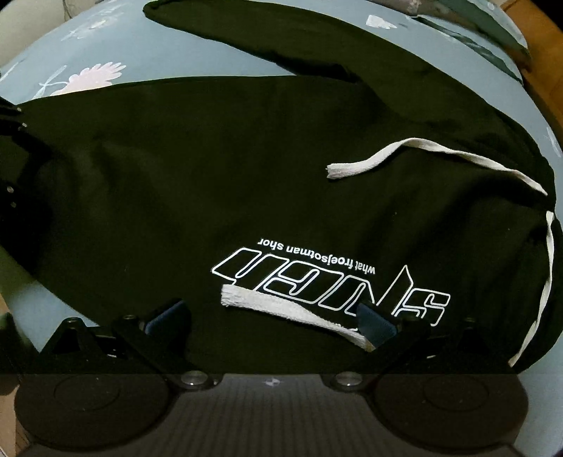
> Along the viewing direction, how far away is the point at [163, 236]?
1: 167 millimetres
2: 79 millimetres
1
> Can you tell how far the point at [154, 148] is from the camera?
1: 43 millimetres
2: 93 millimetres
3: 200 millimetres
3
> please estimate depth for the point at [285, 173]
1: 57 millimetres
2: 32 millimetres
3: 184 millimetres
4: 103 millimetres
3
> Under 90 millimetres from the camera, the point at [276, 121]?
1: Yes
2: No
2
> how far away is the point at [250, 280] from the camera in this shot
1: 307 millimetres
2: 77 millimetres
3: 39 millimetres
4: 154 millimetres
4
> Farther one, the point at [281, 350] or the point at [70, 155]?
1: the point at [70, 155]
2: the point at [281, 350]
1
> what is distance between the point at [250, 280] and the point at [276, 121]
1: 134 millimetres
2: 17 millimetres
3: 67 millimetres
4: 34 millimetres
1
